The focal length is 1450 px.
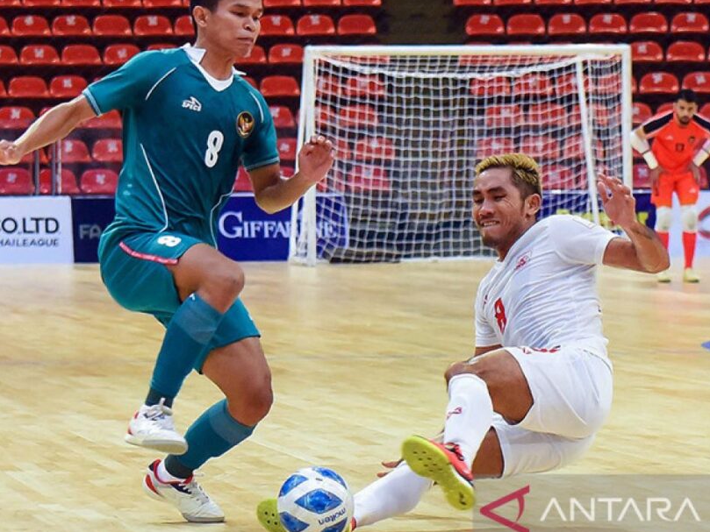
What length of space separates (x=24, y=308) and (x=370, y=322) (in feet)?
10.7

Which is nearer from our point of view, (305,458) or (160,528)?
(160,528)

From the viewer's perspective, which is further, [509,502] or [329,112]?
[329,112]

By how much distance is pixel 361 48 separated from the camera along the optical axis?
56.0ft

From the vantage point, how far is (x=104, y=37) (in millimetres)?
22142

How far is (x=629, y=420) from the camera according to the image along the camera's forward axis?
6.79 m

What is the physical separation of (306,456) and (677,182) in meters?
10.2

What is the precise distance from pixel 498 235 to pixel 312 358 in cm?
460

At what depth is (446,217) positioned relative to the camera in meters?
18.6

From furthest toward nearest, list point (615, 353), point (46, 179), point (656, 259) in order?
point (46, 179), point (615, 353), point (656, 259)

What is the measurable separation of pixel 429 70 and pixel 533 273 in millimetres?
17258

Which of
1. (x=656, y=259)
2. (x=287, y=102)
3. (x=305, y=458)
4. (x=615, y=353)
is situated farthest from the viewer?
(x=287, y=102)

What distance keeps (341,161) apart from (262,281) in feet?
12.5

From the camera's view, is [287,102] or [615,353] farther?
[287,102]

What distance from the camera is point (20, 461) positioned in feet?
19.0

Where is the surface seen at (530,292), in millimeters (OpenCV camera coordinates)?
(565, 85, 4681)

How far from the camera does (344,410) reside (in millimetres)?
7139

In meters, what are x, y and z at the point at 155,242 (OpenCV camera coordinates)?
(-0.63, -0.07, 4.58)

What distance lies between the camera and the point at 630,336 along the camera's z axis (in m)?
10.3

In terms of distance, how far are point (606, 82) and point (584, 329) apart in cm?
1586

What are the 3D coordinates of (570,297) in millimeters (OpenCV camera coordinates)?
(693, 102, 4682)

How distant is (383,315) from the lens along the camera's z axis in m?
11.8

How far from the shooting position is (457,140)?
1883cm
